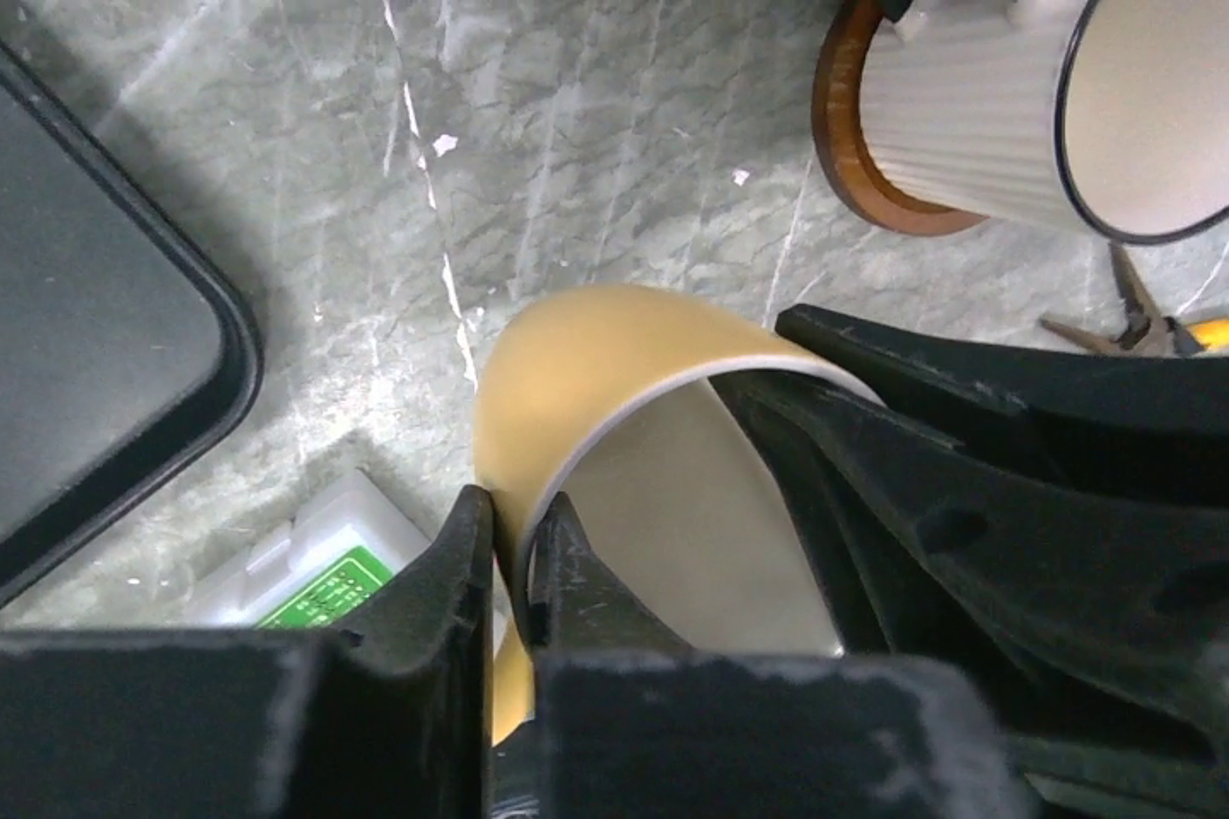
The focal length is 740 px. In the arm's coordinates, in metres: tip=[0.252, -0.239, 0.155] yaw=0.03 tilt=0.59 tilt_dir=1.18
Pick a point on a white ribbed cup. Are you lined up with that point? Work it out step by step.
White ribbed cup: pixel (1074, 115)
Going straight down, the gripper lands at: (446, 332)
Gap right in the image ≈ 0.153 m
Gap up in the image ≈ 0.076 m
Image right, in the arm's axes = (cos(yaw), sin(yaw)) = (cos(0.03), sin(0.03)) = (1.000, 0.030)
Image up, in the arm's axes = (-sin(yaw), cos(yaw)) = (-0.030, 1.000)
Move = gap right × image right + gap up × image up = 0.153 × (1.000, 0.030) + 0.076 × (-0.030, 1.000) = (0.151, 0.081) m
Goal = tip + move = (0.252, -0.239) + (0.151, 0.081) = (0.403, -0.158) m
Distance to move = √(0.151² + 0.081²) = 0.171 m
Lined up (within 0.02 m)? 0.171 ≥ 0.02, so no
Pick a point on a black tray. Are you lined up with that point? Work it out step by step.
Black tray: pixel (50, 340)
Going straight down, the gripper lands at: (446, 332)
Gap right in the image ≈ -0.134 m
Gap up in the image ≈ 0.005 m
Image right, in the arm's axes = (cos(yaw), sin(yaw)) = (cos(0.03), sin(0.03)) = (1.000, 0.030)
Image up, in the arm's axes = (-sin(yaw), cos(yaw)) = (-0.030, 1.000)
Move = gap right × image right + gap up × image up = -0.134 × (1.000, 0.030) + 0.005 × (-0.030, 1.000) = (-0.134, 0.001) m
Goal = tip + move = (0.252, -0.239) + (-0.134, 0.001) = (0.118, -0.238) m
Distance to move = √((-0.134)² + 0.001²) = 0.134 m
Lined up (within 0.02 m)? 0.134 ≥ 0.02, so no
